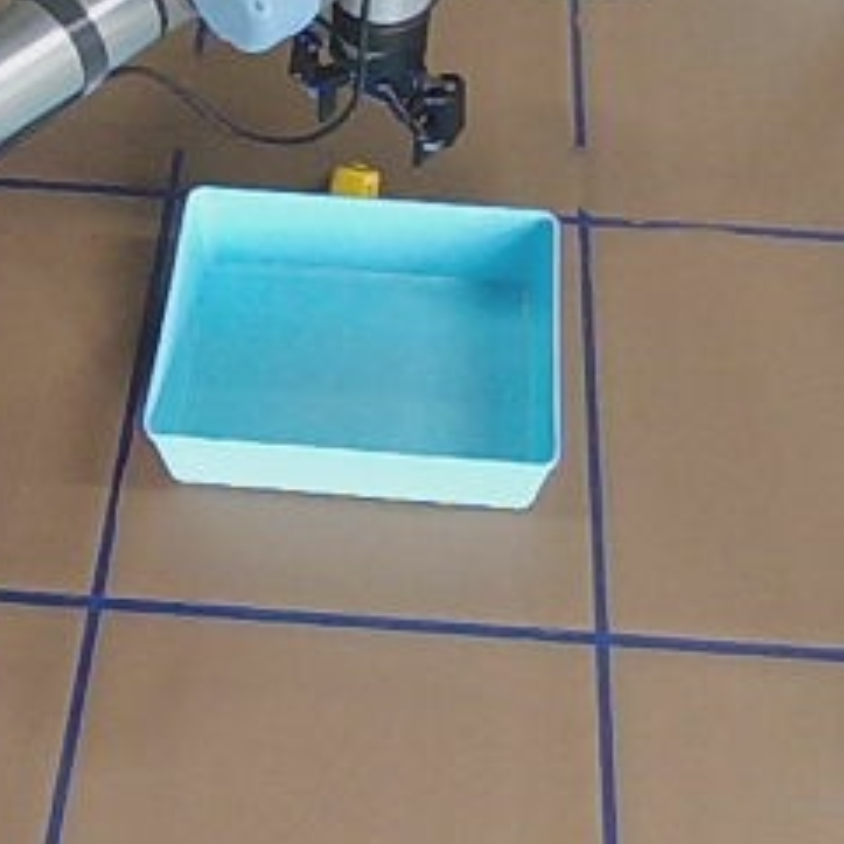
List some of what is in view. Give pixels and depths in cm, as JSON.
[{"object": "turquoise plastic bin", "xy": [376, 348], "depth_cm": 115.3}]
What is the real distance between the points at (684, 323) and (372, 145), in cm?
34.7
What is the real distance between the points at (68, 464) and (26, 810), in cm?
27.2
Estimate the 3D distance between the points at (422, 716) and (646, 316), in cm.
41.6
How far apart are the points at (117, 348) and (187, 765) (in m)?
0.364
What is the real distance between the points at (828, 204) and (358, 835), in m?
0.728
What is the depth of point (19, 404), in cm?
112.4
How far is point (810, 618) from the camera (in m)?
1.016
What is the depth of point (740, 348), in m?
1.158
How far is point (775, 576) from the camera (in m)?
1.035
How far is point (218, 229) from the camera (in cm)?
117.4
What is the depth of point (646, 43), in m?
1.375
